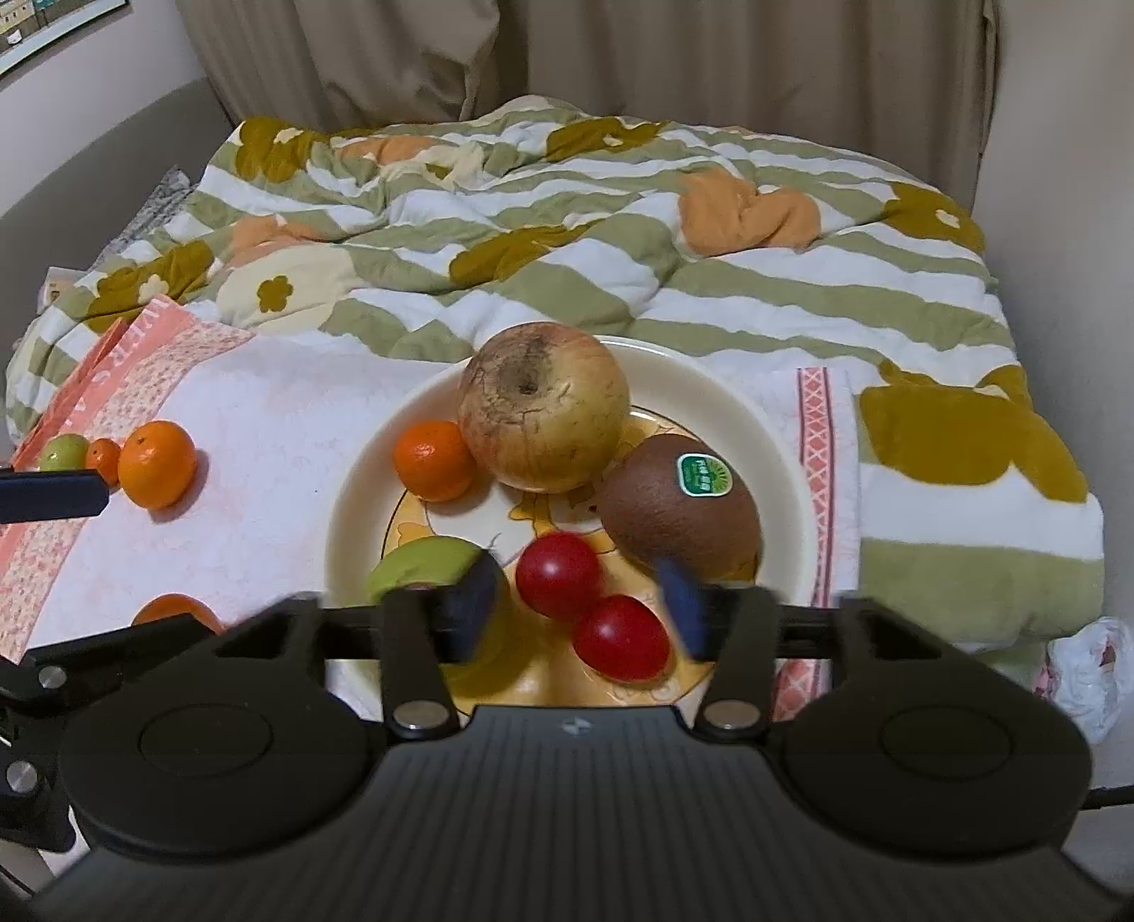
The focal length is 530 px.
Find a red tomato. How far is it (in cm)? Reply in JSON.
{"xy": [557, 571], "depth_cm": 17.0}
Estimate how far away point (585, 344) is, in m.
0.213
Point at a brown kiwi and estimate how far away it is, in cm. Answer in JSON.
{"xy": [651, 516], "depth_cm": 19.0}
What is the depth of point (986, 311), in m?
0.526
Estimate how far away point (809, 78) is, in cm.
92.3
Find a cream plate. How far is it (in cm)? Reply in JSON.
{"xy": [675, 395], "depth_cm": 25.1}
